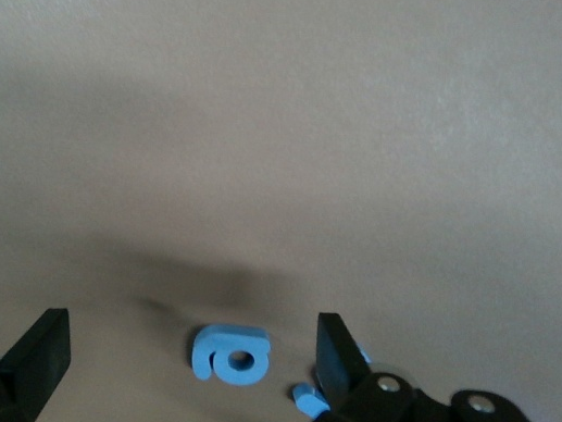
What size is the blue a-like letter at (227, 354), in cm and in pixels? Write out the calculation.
Actual span ≈ 3.3 cm
Endpoints: (192, 350), (268, 359)
Span in the image = √((268 − 192)² + (359 − 350)²) = 77 px
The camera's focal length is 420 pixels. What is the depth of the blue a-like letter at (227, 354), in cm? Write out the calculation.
Depth = focal length × actual span / span in the image = 420 × 3.3 / 77 = 18.0 cm
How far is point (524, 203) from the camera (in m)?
0.174
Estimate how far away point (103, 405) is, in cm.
19.4
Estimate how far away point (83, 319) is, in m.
0.187
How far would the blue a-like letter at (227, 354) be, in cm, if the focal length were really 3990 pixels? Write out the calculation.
Depth = focal length × actual span / span in the image = 3990 × 3.3 / 77 = 171.0 cm
